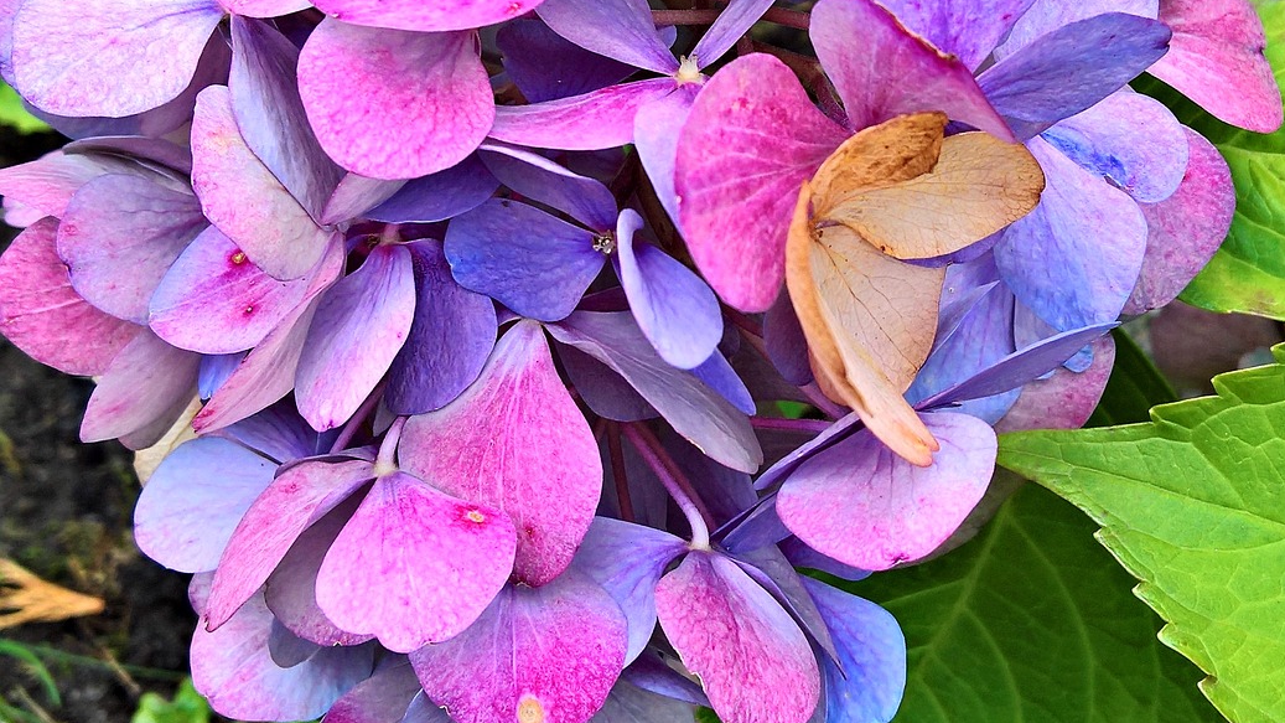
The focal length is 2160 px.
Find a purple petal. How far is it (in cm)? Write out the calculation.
Pixel: (516, 452)
Edge pixels: (485, 370), (564, 567)
Span in the image = √((564 − 485)² + (567 − 370)²) = 212 px
Real span ≈ 2.2 cm
Distance = focal length × real span / span in the image = 2160 × 2.2 / 212 = 22.4 cm
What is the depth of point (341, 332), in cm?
22.3
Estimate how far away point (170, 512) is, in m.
0.243
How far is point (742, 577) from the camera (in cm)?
23.0
